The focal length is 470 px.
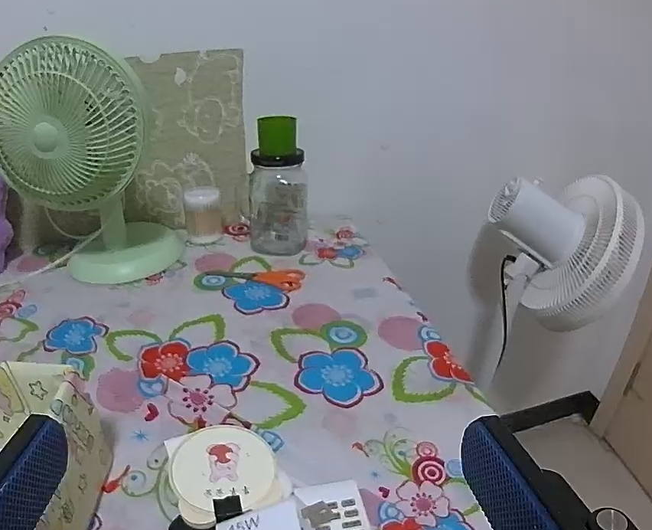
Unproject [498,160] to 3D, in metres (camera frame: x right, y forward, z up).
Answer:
(0.331, 0.839, 0.197)

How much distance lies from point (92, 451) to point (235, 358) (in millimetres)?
188

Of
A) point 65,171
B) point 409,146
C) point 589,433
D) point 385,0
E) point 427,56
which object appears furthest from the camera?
point 589,433

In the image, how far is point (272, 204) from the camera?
623mm

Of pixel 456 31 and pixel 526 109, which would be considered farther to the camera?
pixel 526 109

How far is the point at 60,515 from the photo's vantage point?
21.2 cm

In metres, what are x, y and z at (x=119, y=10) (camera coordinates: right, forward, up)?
(-0.289, 0.570, 0.380)

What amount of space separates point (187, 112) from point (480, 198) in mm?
551

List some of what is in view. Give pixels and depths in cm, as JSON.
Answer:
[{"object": "white floor fan", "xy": [568, 250], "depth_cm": 71.6}, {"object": "round cream disc", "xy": [221, 469], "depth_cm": 28.7}]

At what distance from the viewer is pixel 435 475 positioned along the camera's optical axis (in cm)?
32.5

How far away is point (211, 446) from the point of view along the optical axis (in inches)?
11.86

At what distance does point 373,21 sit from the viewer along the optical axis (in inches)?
26.61

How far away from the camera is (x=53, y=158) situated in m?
0.445

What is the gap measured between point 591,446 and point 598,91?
3.353 feet

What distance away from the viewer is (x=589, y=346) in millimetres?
1185

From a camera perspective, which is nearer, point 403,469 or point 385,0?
point 403,469

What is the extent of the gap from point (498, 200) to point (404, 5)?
0.357 meters

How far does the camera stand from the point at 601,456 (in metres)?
1.183
